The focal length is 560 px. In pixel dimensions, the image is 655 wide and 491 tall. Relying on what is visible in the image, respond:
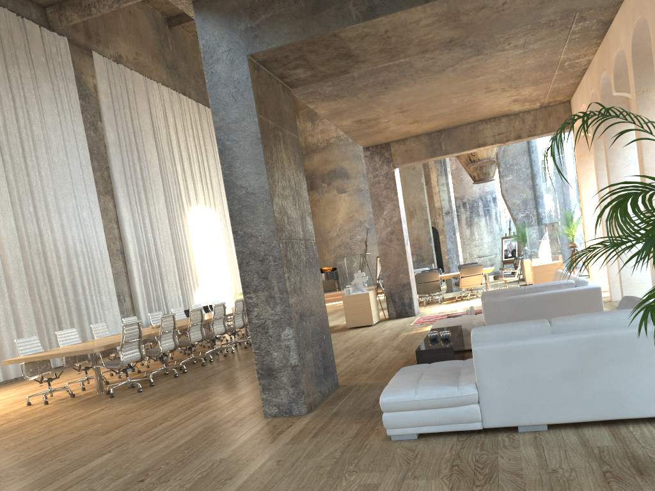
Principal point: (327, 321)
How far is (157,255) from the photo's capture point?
59.2 feet

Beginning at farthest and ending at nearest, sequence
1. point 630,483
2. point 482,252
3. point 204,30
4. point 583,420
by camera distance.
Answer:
point 482,252, point 204,30, point 583,420, point 630,483

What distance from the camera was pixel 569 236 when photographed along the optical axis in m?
12.1

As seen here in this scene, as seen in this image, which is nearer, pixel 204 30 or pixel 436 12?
pixel 436 12

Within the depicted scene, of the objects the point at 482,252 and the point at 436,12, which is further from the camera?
the point at 482,252

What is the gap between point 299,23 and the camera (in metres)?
4.79

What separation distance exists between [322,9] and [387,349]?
4853 mm

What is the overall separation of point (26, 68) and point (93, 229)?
4.12 m

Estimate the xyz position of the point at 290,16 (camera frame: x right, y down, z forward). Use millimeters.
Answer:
(-314, -2610, 4805)

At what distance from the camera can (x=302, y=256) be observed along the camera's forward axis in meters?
5.66

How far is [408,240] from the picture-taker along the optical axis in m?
13.0

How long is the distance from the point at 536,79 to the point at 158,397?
7.79m

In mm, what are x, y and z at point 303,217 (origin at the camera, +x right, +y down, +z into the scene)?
(-250, -1089, 5859)

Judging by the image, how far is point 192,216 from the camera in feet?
67.3

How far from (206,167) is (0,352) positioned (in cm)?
1230

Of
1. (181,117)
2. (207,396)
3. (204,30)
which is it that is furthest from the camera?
(181,117)

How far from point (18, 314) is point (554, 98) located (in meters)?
12.1

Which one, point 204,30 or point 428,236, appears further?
point 428,236

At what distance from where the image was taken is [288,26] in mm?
4822

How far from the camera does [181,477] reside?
3980 mm

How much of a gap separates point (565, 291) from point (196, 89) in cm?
1987

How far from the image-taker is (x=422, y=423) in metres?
3.95

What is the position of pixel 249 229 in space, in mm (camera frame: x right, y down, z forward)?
(-719, -842, 5160)
